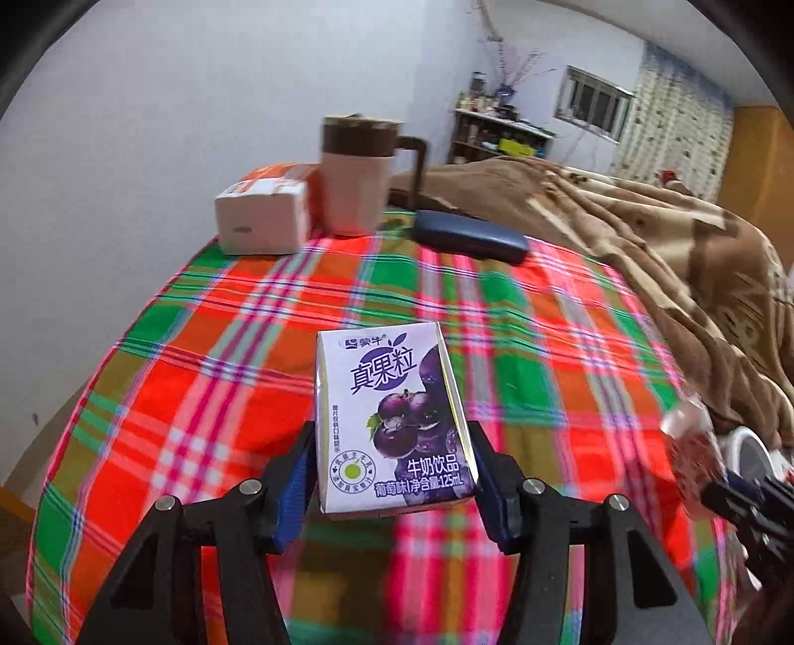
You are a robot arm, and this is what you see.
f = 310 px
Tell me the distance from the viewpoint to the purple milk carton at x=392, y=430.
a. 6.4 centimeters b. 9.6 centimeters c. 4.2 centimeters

b

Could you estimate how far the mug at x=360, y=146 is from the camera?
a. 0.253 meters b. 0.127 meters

a

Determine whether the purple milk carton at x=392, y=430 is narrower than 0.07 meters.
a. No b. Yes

b

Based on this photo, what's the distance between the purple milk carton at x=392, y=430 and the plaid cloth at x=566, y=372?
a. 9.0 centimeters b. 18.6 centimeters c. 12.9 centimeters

b

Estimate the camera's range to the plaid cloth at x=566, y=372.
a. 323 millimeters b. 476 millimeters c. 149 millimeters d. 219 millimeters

d

